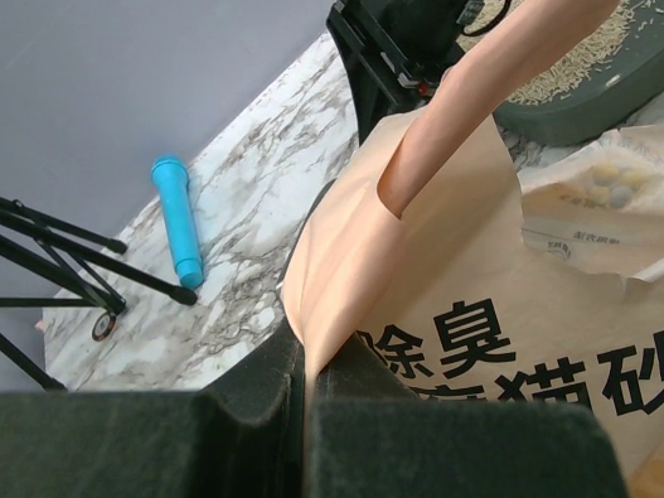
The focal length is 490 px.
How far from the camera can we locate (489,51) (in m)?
0.093

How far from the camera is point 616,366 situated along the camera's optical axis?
0.495ft

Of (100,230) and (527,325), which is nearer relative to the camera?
(527,325)

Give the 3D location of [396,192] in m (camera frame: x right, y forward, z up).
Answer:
(0.013, 0.100, 0.012)

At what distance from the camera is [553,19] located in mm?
90

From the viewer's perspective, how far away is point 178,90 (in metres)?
0.678

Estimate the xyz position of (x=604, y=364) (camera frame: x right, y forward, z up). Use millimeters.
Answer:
(85, 150, -36)

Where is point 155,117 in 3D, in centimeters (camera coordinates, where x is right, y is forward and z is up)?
(-24.4, 68.5, 18.2)

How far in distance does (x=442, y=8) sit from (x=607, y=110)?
0.470 ft

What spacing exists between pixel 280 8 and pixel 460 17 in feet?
1.401

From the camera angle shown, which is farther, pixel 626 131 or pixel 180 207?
pixel 180 207

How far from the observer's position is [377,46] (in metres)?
0.350

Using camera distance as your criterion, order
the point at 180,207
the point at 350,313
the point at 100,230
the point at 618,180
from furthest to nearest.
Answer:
the point at 100,230 → the point at 180,207 → the point at 618,180 → the point at 350,313

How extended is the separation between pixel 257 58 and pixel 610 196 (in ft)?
2.033

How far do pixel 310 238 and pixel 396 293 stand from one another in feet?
0.102

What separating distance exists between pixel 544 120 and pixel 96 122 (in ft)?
1.831

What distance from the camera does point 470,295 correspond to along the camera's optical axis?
14.2cm

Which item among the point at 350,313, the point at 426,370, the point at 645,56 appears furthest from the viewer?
the point at 645,56

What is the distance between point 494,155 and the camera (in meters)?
0.136

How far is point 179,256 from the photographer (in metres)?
0.559

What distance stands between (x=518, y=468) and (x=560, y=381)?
0.137 m

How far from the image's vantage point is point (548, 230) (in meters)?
0.188

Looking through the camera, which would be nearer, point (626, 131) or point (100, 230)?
point (626, 131)
